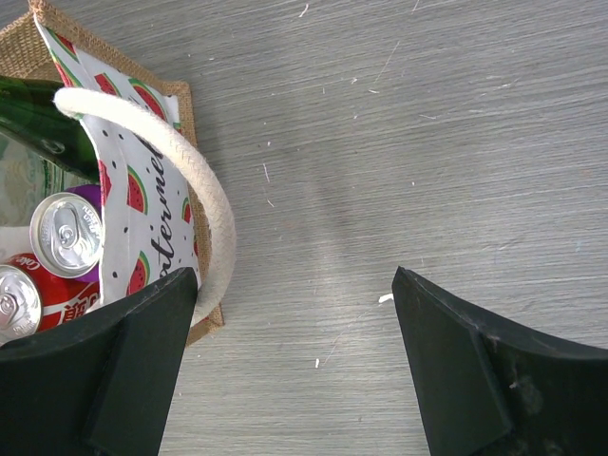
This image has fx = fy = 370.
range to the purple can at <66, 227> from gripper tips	0.166 meters
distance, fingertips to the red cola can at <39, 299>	0.190 meters
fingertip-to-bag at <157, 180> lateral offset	left by 0.092 meters
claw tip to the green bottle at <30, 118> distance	0.168 meters
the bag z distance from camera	0.246 meters
